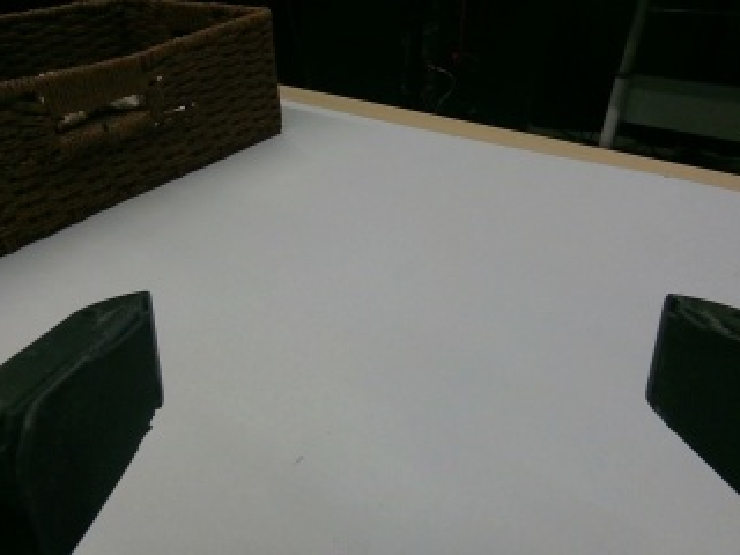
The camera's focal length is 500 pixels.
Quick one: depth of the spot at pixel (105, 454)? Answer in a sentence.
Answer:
It's about 6.9 cm away.
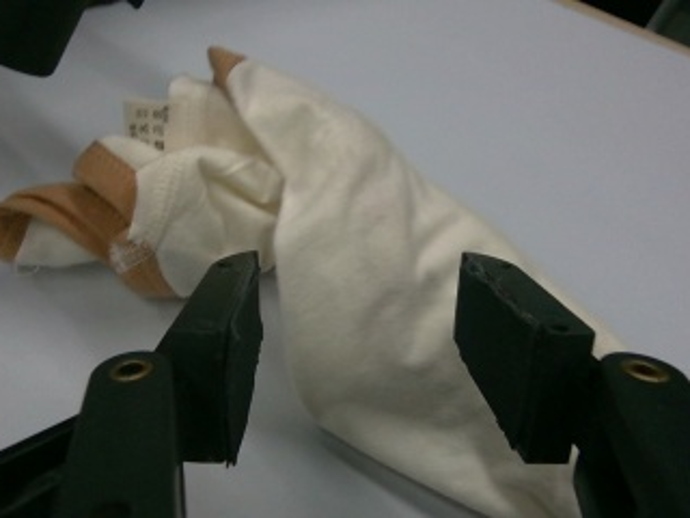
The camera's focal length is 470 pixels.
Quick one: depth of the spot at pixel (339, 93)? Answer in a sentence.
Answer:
It's about 26.0 cm away.
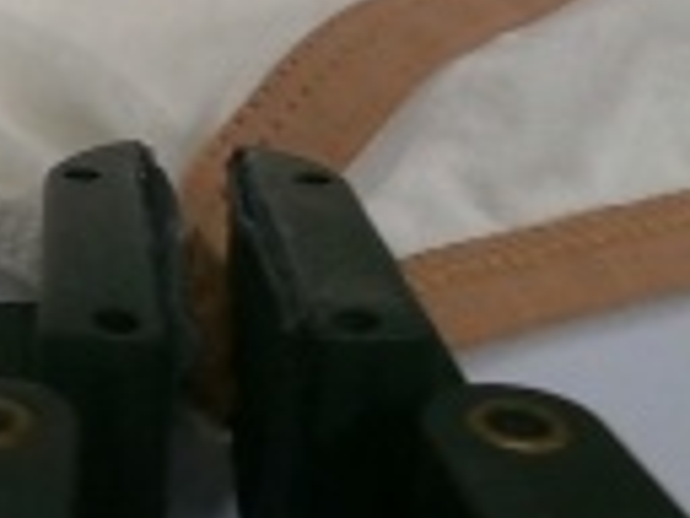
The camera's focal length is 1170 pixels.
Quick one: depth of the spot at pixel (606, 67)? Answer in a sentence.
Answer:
It's about 14.2 cm away.
